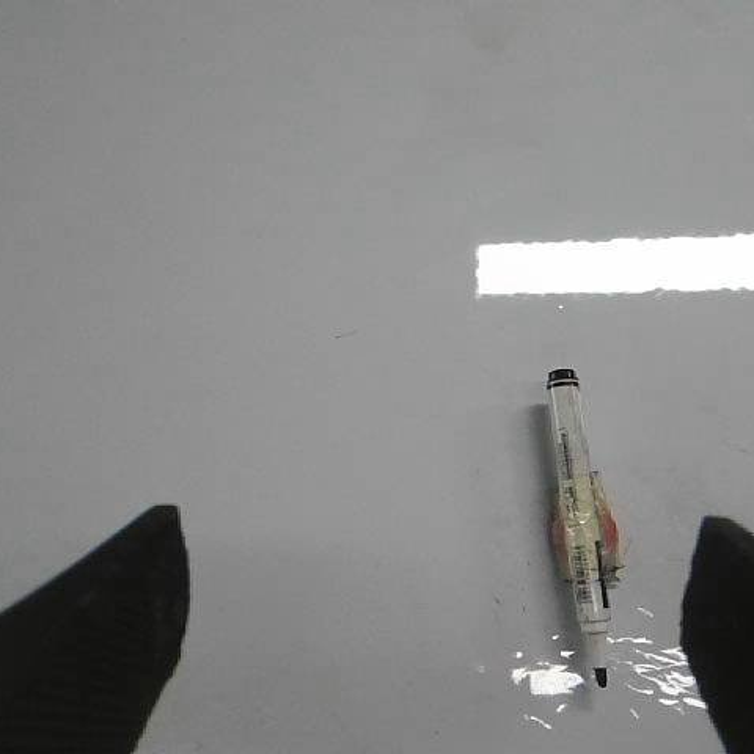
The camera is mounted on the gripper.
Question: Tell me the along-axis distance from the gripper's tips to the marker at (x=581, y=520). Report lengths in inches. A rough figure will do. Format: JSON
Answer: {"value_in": 8}

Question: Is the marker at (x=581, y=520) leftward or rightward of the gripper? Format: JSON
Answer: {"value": "right"}

